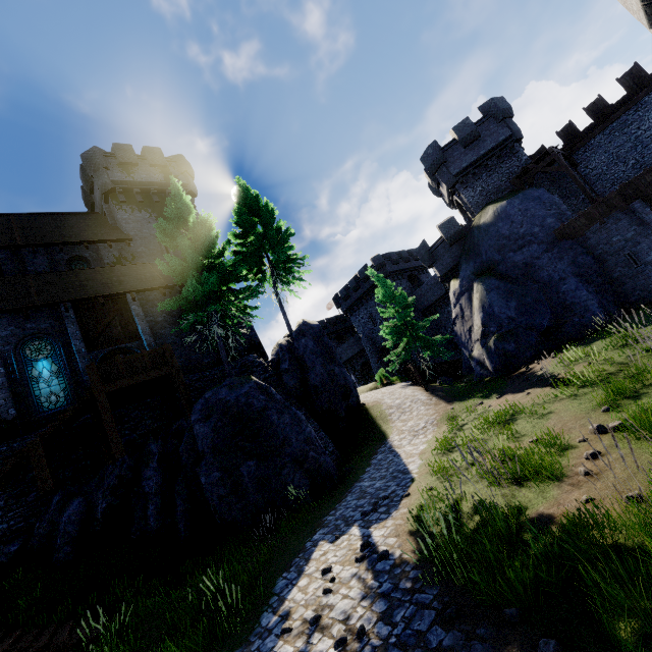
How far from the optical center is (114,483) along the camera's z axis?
13.0 meters

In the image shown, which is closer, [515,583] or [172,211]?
[515,583]

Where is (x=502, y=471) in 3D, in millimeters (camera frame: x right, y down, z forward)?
(4060, 3335, 7488)

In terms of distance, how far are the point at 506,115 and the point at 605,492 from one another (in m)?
27.9

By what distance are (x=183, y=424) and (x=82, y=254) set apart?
1404cm

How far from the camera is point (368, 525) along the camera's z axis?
845 cm

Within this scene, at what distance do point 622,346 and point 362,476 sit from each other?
10.7 m

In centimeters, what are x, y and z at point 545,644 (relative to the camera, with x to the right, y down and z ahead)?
(217, 315, 323)

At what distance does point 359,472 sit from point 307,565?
6.93 metres

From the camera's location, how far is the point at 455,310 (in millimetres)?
24766

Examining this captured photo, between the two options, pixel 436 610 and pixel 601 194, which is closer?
pixel 436 610

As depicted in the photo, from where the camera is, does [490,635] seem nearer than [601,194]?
Yes

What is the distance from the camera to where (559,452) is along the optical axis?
6949 millimetres

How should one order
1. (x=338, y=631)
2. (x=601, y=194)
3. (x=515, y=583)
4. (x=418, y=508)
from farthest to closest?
(x=601, y=194), (x=418, y=508), (x=338, y=631), (x=515, y=583)

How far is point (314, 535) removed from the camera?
977 cm

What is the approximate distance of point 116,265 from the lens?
20.8 metres

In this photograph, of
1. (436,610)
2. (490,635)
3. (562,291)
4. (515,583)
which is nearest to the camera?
(490,635)

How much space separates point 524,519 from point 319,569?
463 centimetres

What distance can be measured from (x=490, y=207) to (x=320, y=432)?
19401 mm

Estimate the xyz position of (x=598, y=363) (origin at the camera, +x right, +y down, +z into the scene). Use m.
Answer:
(9.13, 1.25, 10.92)

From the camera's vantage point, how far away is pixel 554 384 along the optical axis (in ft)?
36.8

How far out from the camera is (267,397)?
14477 millimetres

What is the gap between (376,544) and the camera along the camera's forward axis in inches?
284
